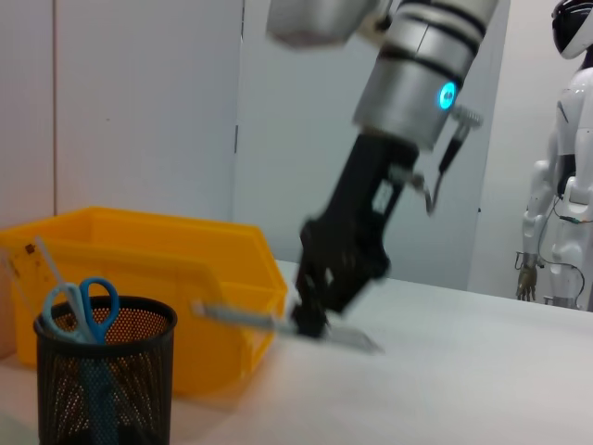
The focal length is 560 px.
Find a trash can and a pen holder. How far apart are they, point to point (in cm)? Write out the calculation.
Trash can: pixel (186, 269), depth ≈ 42.5 cm
Pen holder: pixel (103, 380), depth ≈ 31.3 cm
Gap in the image plane ≈ 5.8 cm
Depth gap = 42.5 - 31.3 = 11.2 cm
Distance = √(gap in the image plane² + depth gap²) = √(5.8² + 11.2²) = 12.6 cm
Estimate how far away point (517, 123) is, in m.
2.428
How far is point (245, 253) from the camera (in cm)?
54.9
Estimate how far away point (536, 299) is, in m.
2.311
